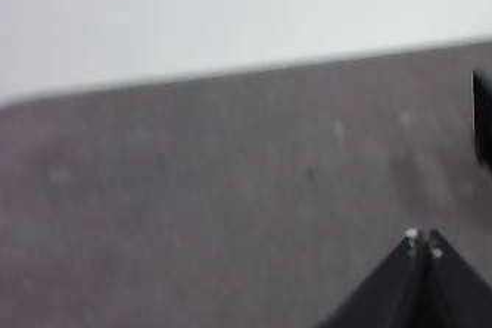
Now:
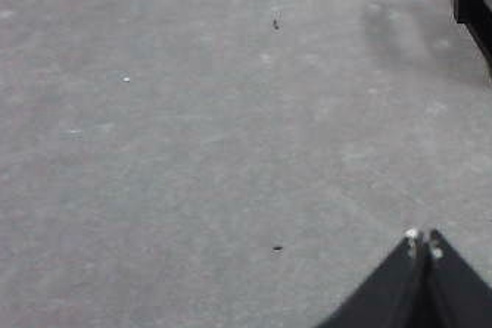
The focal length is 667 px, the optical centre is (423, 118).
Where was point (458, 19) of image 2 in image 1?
[481, 160]
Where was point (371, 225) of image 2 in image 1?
out of view
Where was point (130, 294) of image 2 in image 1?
out of view
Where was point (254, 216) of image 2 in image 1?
out of view
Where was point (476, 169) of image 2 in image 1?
out of view
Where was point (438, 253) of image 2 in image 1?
on the gripper
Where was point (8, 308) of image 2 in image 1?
out of view
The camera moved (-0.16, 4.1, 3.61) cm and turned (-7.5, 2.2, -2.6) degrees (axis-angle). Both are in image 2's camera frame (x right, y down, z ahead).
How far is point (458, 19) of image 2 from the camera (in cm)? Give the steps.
Same point in image 1: (481, 160)
Lens distortion: small
Corrected for the turn = (481, 160) rotated by (7.5, -2.2, 2.6) degrees = (455, 75)
Parallax in y = 75 - 19 = 56 px
Pixels from centre = 75 - 118 = -43 px
Depth = (focal length * move down - pixels from centre * move ahead) / parallax = (667 * 4.1 - (-43) * 3.61) / 56 = (2734.7 - (-155.23)) / 56 = 2889.93 / 56 = 51.6 cm
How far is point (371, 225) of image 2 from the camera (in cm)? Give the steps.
Same point in image 1: out of view, so can't triangulate
Depth ~ 31.7 cm
